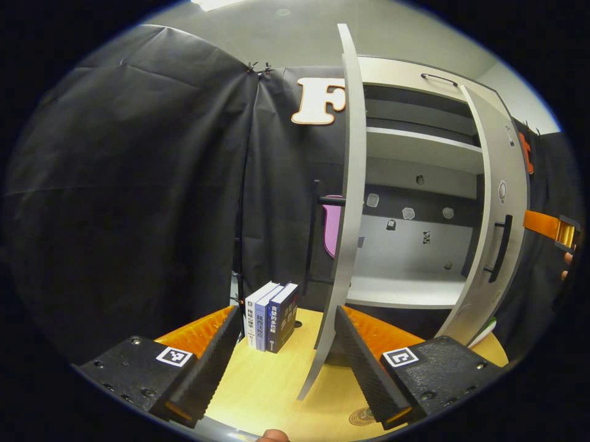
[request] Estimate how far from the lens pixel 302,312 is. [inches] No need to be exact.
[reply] About 35 inches
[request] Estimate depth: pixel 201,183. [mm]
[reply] About 581 millimeters
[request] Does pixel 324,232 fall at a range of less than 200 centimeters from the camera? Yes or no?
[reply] Yes
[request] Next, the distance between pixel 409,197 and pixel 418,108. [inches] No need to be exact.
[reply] About 13 inches
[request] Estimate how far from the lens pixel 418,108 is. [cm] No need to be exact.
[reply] About 41 centimeters
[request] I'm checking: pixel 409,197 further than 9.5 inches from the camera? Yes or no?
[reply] Yes
